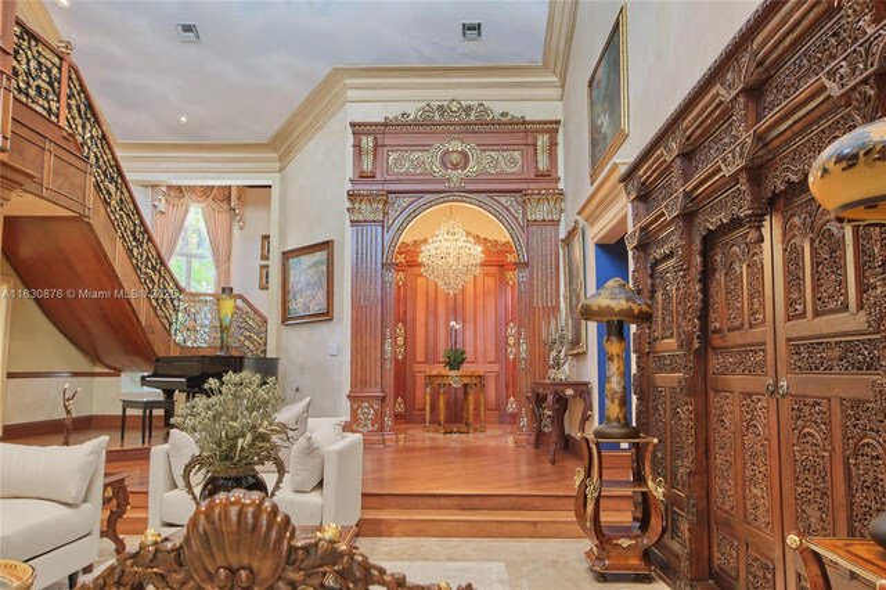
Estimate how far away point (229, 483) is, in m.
2.879
